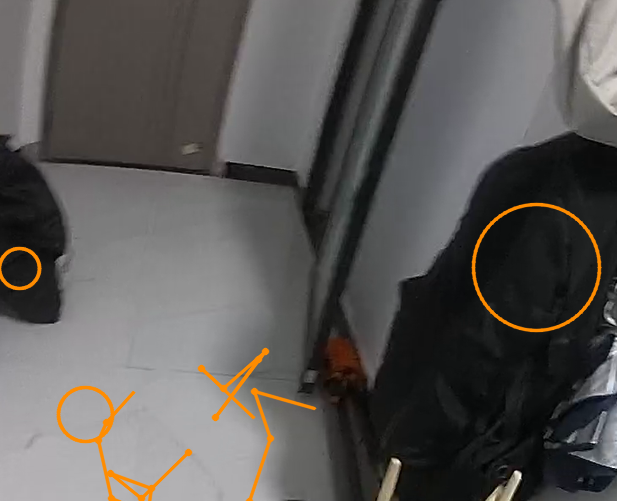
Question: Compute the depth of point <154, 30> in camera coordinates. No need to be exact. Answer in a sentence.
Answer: It's about 208 cm away.

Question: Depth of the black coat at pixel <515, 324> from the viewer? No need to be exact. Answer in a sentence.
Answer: It's roughly 42 cm from the lens.

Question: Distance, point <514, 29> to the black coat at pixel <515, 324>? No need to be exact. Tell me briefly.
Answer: Looks like 58 cm.

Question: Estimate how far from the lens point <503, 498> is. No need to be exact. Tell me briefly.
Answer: 18 cm or so.

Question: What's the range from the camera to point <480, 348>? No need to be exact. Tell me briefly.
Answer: 44 cm, roughly.

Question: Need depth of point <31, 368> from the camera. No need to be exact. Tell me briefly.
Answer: Looks like 102 cm.

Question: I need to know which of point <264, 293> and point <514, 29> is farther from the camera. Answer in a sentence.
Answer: Point <264, 293> is further.

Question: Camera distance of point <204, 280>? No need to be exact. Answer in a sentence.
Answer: Point <204, 280> sits about 153 cm away.

